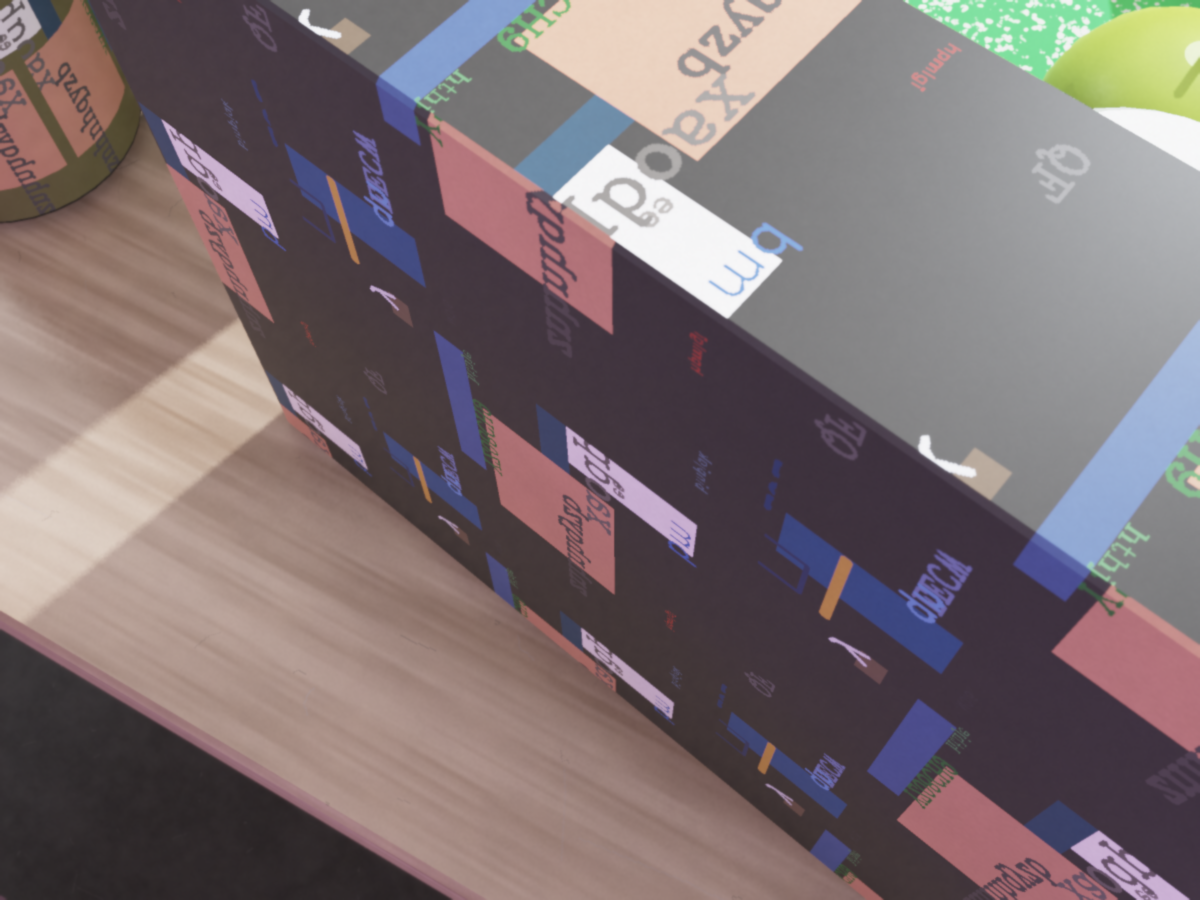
> The surface at (x=323, y=457) and the surface at (x=1118, y=656): which one is nearer to the camera?
the surface at (x=1118, y=656)
> Is it the case that the surface at (x=1024, y=830) lies farther from the camera than the surface at (x=36, y=133)? Answer yes or no.
no
> Does the gap between the lens and the surface at (x=86, y=255) exceed 20 centimetres? Answer yes or no.
yes
> Say how far the surface at (x=29, y=706) is from the surface at (x=1118, y=656).
approximately 117.6 centimetres
> What's the as-the-crow-flies distance from the surface at (x=1024, y=830) to the surface at (x=36, y=133)?
approximately 30.9 centimetres
> Camera-to-surface at (x=29, y=706) range?
approximately 116.7 centimetres
